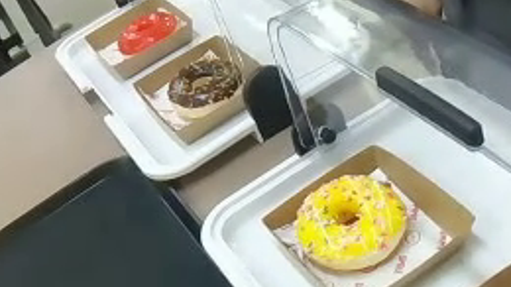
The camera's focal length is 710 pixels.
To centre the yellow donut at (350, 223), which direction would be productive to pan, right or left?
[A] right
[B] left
A

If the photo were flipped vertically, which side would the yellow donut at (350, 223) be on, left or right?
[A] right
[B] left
A

